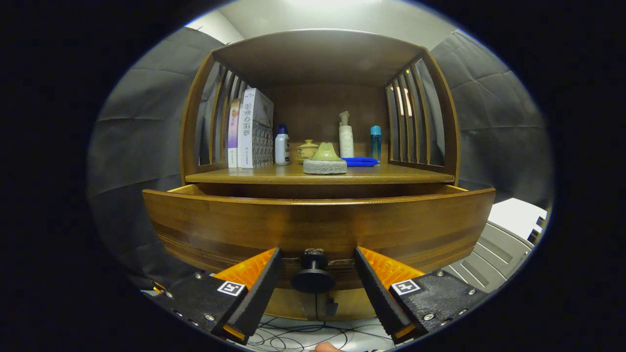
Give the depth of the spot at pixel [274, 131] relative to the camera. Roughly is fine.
Looks like 22in.
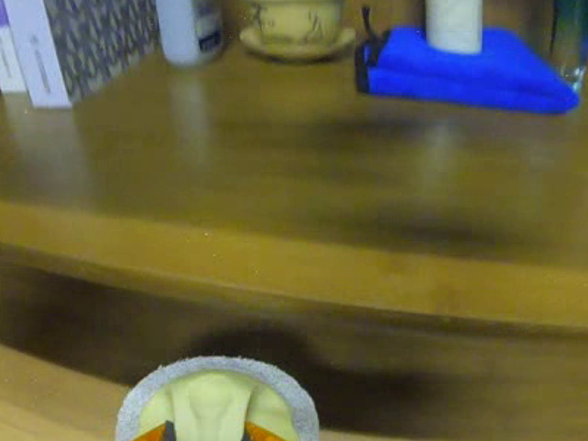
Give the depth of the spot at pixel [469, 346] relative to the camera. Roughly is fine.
Looks like 10in.
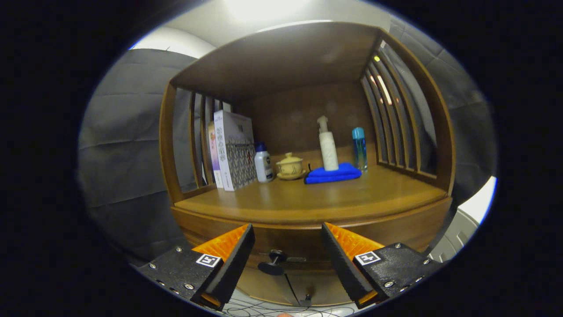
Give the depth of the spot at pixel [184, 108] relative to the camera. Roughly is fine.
Looks like 32in.
